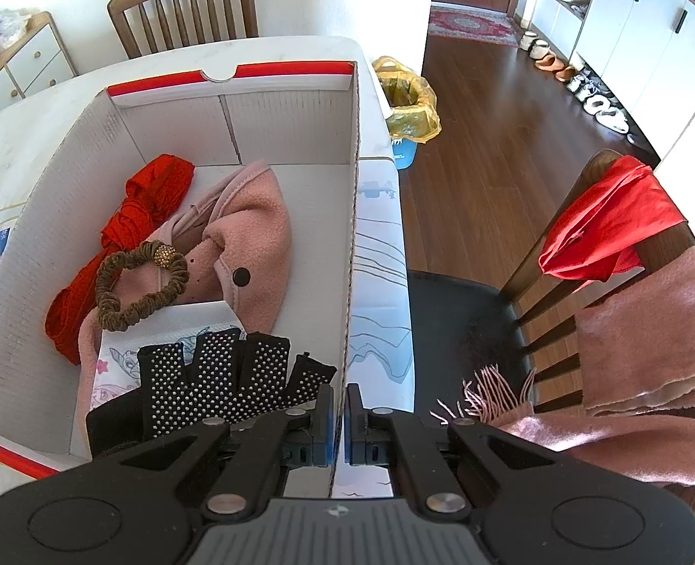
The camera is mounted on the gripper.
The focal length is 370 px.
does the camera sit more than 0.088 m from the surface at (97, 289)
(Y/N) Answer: Y
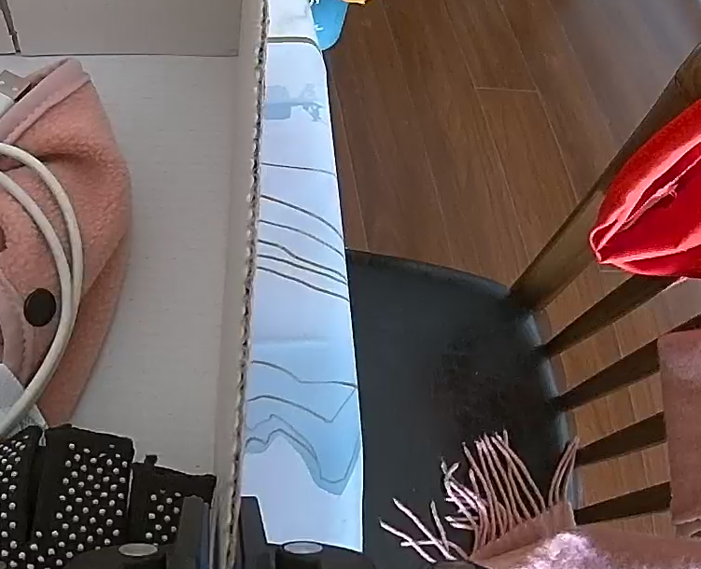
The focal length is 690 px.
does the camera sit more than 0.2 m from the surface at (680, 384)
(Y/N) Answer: Y
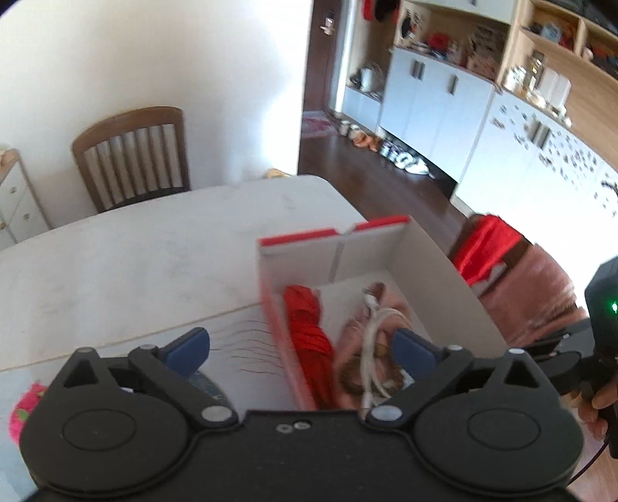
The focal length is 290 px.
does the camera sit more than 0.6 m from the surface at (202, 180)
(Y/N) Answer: Y
